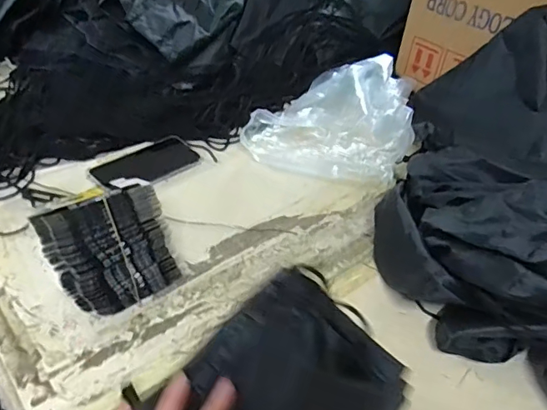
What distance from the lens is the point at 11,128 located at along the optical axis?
0.737 meters

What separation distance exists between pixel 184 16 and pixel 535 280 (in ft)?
2.255

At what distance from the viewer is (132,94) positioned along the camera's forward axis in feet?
2.601

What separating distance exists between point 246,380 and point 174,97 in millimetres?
540

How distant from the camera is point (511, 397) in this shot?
518 millimetres

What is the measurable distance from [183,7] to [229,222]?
0.440m

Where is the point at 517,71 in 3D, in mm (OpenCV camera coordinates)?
(370, -203, 777)

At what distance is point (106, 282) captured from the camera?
525mm

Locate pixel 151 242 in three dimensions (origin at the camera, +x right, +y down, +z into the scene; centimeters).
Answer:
(-13.3, 4.1, 55.1)

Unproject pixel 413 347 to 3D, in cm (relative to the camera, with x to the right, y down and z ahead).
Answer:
(15.1, 15.4, 55.4)

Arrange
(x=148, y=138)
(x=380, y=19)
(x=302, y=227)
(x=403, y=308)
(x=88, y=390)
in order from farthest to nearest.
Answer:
(x=380, y=19)
(x=148, y=138)
(x=302, y=227)
(x=403, y=308)
(x=88, y=390)

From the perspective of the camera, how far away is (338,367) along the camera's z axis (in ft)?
1.180

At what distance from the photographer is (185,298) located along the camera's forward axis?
567 millimetres

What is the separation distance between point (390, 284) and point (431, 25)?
0.536 metres

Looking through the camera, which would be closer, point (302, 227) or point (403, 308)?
point (403, 308)

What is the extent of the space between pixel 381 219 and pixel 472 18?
43.3 centimetres

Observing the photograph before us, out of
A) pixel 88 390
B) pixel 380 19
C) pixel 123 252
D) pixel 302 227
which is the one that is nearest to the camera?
pixel 88 390

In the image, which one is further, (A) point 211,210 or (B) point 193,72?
(B) point 193,72

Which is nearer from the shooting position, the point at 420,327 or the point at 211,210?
the point at 420,327

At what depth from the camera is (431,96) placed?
2.919ft

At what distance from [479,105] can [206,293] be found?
0.544 meters

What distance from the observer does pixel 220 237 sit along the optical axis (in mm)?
643

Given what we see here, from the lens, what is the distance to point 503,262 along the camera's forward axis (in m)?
0.487
